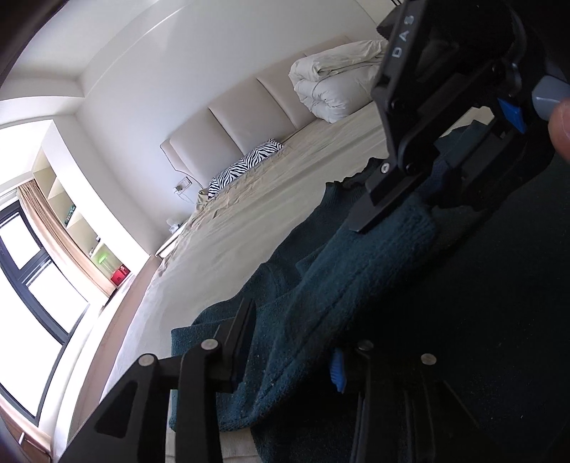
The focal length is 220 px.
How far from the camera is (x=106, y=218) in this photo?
4.571 ft

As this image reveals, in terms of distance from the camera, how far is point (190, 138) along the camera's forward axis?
56.62 inches

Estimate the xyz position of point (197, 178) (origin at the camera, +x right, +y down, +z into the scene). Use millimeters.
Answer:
(-705, -550, 1594)

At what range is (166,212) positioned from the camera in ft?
5.999

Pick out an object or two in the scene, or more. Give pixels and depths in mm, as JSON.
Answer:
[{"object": "padded headboard", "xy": [257, 103], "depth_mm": 1360}, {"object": "beige bed", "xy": [267, 221], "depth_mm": 425}, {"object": "zebra-print pillow", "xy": [246, 167], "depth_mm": 1332}, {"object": "rolled white duvet", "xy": [335, 85], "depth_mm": 879}]

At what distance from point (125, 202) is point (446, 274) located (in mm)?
2217

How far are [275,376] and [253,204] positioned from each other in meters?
0.536

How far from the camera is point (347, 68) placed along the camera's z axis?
823 mm

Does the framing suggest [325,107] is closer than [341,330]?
No

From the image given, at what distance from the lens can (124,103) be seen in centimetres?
124.5

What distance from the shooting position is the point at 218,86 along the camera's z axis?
1.334m

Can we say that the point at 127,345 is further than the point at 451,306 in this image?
Yes

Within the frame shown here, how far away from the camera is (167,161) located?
160.7cm

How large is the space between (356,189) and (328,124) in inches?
39.66

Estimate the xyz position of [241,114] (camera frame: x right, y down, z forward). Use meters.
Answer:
(-0.331, -0.981, 1.389)

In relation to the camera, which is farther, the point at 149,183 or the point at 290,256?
the point at 149,183

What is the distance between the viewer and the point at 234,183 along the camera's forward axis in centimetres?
125.7

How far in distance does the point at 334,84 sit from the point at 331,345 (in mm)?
1206
